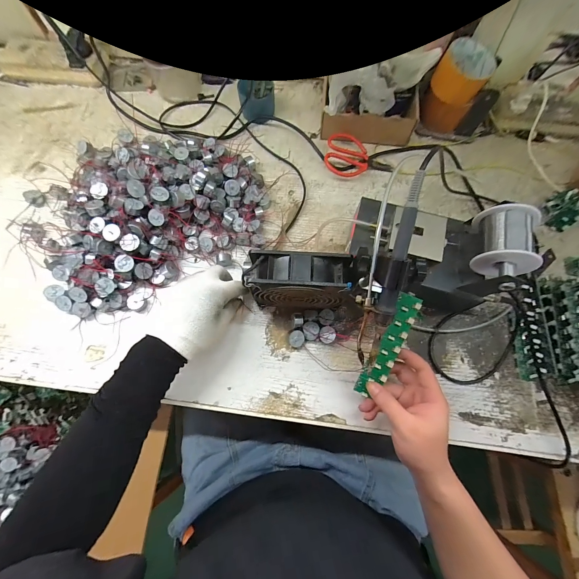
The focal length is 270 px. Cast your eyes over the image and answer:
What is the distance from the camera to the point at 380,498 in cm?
41.4

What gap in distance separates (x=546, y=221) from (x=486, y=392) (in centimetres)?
30.5

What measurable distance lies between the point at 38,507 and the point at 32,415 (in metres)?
0.297

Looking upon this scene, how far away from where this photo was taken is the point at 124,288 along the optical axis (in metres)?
0.403

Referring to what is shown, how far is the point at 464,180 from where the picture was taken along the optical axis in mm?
467

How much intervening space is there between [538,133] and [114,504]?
0.853 metres

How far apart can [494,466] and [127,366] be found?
3.447ft

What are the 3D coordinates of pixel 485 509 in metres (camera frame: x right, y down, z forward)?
(0.606, 0.680, 0.831)

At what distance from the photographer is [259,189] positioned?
45.6cm

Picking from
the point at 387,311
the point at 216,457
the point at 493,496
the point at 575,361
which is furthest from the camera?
the point at 493,496

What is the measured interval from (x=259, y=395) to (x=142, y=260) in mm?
253

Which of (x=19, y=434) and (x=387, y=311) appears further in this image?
(x=19, y=434)

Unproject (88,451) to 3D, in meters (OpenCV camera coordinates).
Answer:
(-0.212, 0.171, 0.284)

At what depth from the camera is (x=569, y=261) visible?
421 millimetres

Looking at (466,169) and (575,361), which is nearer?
(575,361)

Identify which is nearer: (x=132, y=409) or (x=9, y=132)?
(x=132, y=409)

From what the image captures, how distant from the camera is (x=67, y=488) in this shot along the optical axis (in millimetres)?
270

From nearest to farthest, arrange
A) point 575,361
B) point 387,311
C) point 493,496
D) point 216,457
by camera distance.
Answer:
point 387,311, point 575,361, point 216,457, point 493,496

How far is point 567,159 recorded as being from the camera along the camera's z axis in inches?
18.81

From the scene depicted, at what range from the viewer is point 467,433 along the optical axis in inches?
13.94

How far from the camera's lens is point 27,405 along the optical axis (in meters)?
0.461

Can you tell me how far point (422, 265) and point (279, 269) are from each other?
0.497ft

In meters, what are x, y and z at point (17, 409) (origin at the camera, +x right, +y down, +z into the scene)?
(-0.462, 0.204, 0.458)
